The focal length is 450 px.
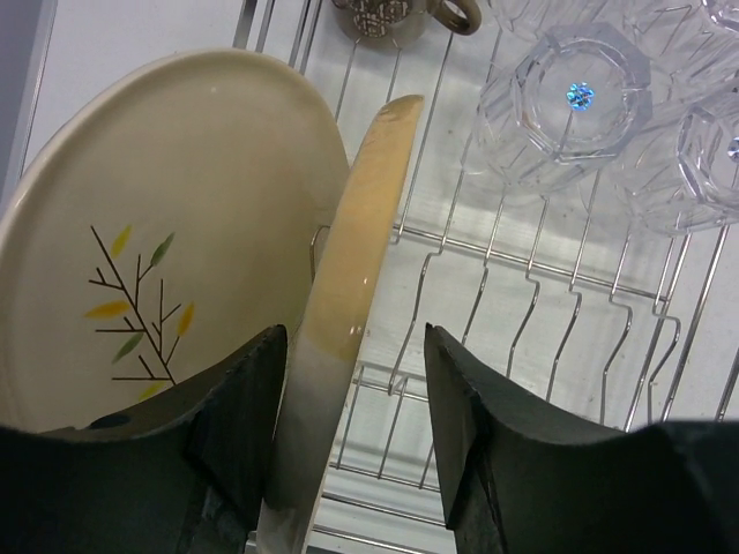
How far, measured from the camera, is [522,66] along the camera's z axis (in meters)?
0.210

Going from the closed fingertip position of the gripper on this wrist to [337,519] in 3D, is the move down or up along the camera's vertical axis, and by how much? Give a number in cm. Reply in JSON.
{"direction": "down", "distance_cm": 15.6}

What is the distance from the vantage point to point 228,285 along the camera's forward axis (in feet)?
0.593

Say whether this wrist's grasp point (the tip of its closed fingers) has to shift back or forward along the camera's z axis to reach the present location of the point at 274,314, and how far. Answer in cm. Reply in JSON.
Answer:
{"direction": "forward", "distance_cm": 5.7}

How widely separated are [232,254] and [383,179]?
0.262ft

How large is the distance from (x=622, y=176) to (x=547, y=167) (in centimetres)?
5.7

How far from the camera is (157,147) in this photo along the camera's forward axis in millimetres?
148

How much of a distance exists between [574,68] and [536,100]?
2.3cm

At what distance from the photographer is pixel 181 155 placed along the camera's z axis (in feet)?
0.504

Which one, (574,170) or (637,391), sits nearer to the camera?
(574,170)

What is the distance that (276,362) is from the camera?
0.415 ft

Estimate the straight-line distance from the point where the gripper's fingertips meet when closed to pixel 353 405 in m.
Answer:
0.192

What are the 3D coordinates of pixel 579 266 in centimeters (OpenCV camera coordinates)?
(14.7, -1.1, 32.6)

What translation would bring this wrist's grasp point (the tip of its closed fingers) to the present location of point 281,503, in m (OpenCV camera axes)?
(-0.016, 0.031, -0.037)

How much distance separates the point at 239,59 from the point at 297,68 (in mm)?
157

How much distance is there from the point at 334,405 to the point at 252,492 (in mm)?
28

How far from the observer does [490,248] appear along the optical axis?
32.0 centimetres

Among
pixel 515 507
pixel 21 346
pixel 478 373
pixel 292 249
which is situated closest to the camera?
pixel 515 507

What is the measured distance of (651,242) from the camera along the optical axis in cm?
32.7

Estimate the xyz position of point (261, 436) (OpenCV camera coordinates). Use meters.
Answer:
(-0.028, 0.038, 0.110)

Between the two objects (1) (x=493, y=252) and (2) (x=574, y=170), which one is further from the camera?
(1) (x=493, y=252)

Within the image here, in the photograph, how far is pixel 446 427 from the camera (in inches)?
3.90

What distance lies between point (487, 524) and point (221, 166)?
0.476 feet

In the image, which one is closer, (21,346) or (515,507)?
(515,507)

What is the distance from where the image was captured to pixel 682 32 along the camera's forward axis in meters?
0.216

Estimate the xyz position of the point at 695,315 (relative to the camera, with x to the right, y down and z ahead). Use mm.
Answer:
(237, 26, 331)

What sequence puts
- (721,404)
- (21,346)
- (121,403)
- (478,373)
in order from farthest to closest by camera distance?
(721,404), (121,403), (21,346), (478,373)
